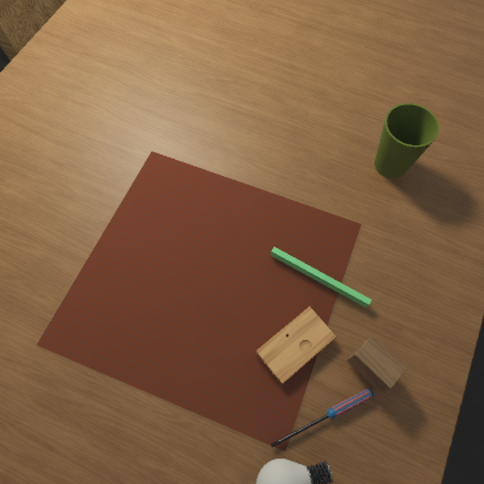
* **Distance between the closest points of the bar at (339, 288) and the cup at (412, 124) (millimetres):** 206 mm
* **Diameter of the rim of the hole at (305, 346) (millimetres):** 17 mm
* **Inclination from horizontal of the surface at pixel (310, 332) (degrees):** 1 degree
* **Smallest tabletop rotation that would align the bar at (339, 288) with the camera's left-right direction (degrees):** 32 degrees
